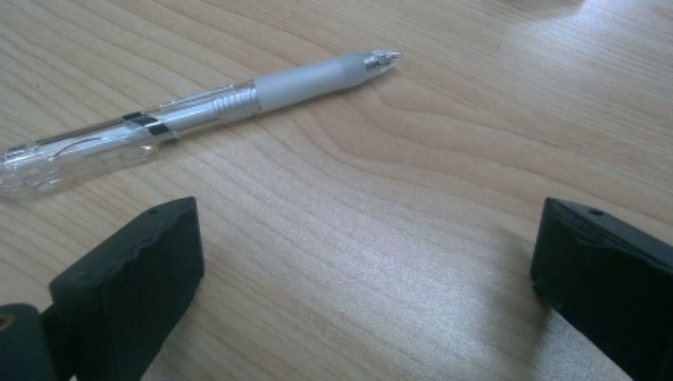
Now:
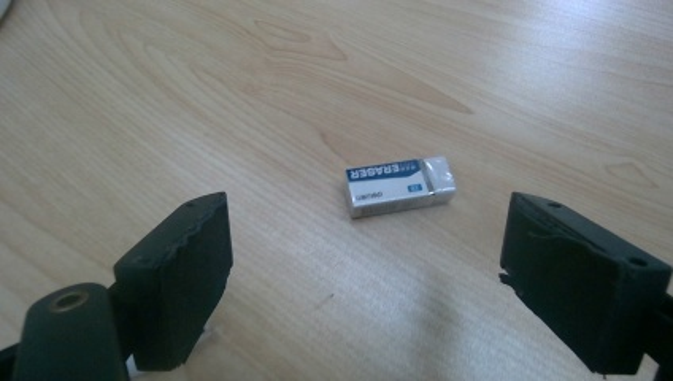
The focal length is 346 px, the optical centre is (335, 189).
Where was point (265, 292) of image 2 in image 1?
[436, 45]
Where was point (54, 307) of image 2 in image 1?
on the gripper
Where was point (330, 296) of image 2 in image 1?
[497, 48]
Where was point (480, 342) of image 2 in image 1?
[647, 78]
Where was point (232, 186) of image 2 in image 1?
out of view
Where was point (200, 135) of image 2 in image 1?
out of view
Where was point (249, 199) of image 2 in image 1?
out of view
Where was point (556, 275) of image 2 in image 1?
on the gripper
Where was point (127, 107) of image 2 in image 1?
out of view
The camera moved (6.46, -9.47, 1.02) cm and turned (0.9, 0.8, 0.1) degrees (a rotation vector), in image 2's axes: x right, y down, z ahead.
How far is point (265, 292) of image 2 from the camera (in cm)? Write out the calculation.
In image 1: (436, 45)
Lens distortion: small
With the camera's turn undone = (436, 45) rotated by (-0.9, -0.8, -0.1) degrees = (430, 52)
Parallax in y = 52 - 292 = -240 px
Pixels from centre = 52 - 189 = -137 px
Depth = (focal length · move down - pixels from centre · move ahead) / parallax = (346 · (-9.47) - (-137) · 1.02) / (-240) = (-3276.62 - (-139.74)) / (-240) = -3136.88 / (-240) = 13.1 cm
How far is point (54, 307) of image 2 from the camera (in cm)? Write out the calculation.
In image 1: it moves with the camera, so can't triangulate
Depth ≈ 5.8 cm
